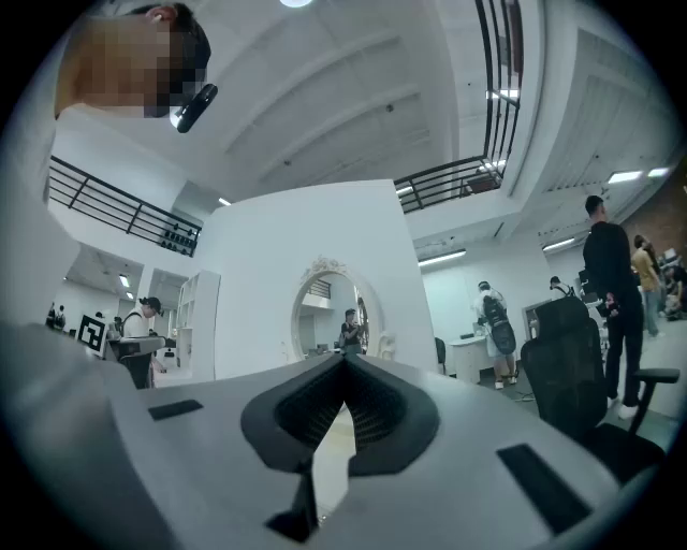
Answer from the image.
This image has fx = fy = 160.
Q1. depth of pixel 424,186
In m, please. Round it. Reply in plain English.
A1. Along the camera's viewing axis, pixel 424,186 is 2.63 m out.

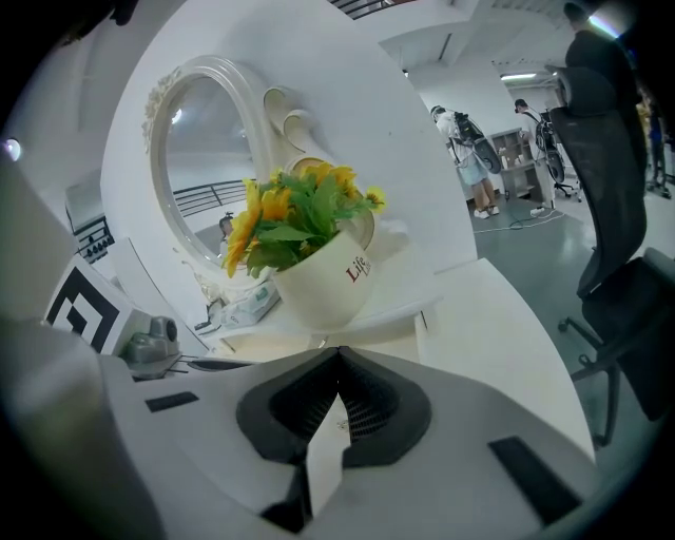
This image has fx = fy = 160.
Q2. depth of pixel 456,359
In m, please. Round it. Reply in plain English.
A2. Along the camera's viewing axis, pixel 456,359 is 0.15 m out.

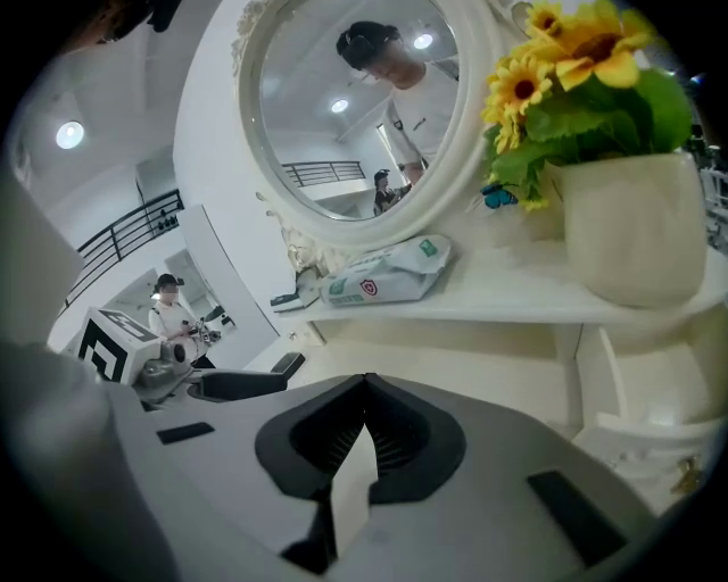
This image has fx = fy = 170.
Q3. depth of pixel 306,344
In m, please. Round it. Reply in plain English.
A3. Along the camera's viewing axis, pixel 306,344 is 0.39 m out.

